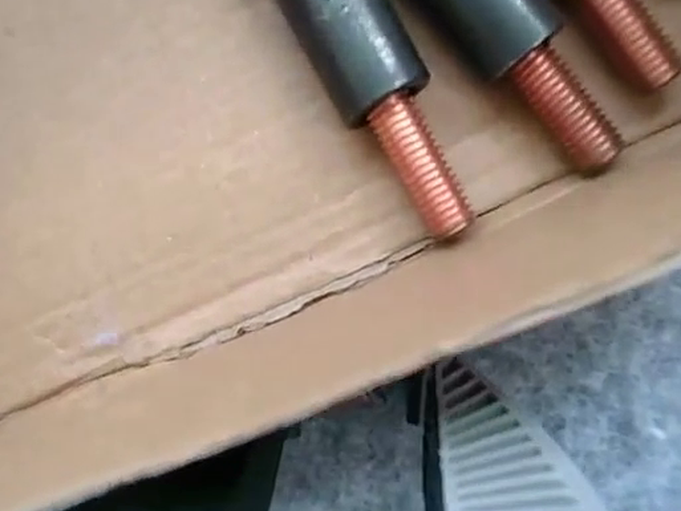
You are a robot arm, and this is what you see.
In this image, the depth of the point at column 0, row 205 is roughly five inches.
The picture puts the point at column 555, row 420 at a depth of five inches.
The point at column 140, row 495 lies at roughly three inches from the camera.
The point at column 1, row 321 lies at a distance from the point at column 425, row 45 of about four inches.
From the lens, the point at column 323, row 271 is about five inches away.
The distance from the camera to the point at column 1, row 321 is five inches.
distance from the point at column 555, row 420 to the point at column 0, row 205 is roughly five inches
